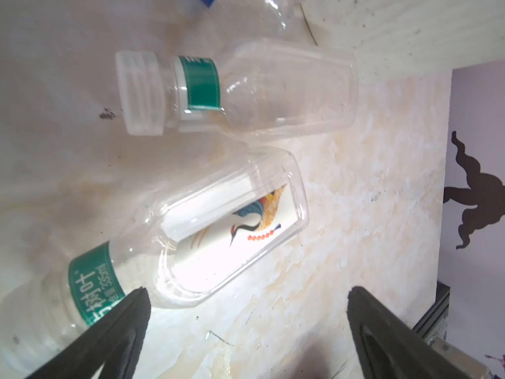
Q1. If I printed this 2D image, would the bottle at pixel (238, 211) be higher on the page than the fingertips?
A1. yes

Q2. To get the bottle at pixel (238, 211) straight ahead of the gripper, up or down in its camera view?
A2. up

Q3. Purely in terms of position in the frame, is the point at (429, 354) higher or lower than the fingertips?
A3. lower

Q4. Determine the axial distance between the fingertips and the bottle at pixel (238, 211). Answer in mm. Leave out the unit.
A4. 36

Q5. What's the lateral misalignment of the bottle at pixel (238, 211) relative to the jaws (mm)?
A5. 3 left

